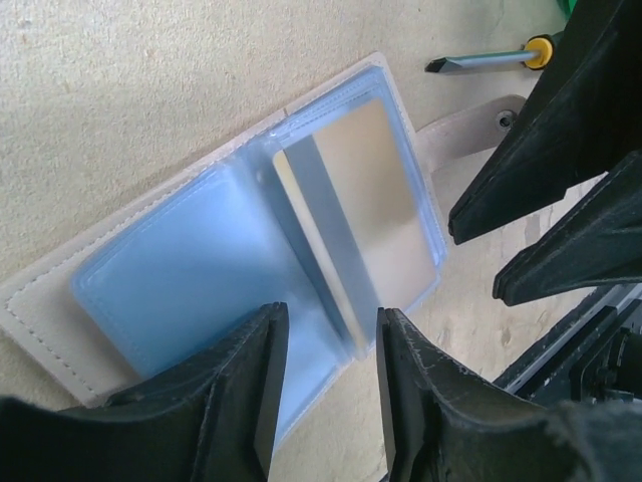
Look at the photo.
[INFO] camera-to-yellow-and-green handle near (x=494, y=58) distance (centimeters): 22.6
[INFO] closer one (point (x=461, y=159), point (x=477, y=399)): point (x=477, y=399)
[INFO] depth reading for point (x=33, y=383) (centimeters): 11.4
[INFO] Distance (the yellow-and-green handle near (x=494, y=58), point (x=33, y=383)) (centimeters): 24.2
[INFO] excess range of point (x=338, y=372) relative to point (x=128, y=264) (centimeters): 6.1
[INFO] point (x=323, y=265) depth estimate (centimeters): 15.7
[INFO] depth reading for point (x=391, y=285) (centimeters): 18.0
